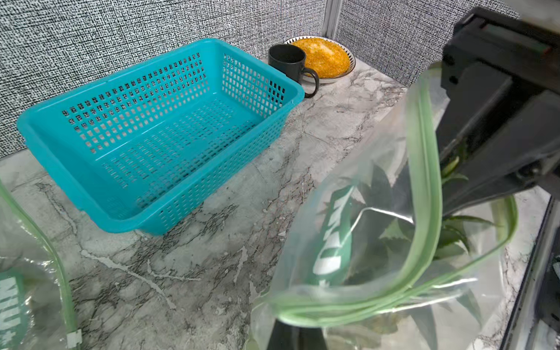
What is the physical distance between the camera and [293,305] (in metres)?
0.083

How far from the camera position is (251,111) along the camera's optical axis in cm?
53.1

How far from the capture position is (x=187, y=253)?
36.3 cm

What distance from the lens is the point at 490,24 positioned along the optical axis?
11.6 centimetres

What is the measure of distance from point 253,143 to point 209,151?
10.4 centimetres

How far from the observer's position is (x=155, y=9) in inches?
19.69

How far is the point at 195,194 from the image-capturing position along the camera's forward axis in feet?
1.186

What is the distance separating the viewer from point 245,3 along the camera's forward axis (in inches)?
23.64

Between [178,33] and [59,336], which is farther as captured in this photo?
[178,33]

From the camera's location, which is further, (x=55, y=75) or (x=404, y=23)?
(x=404, y=23)

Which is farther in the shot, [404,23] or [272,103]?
[404,23]

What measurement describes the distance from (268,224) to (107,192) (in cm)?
25.3

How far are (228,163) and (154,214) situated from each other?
129 mm

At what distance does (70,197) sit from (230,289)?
211 mm

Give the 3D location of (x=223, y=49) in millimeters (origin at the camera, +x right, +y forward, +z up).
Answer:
(-116, 509, 243)

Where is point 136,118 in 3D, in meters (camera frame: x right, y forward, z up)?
(-0.263, 0.467, 0.098)

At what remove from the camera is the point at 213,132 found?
1.638 feet

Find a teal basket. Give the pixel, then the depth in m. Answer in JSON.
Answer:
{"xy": [159, 134], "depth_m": 0.486}
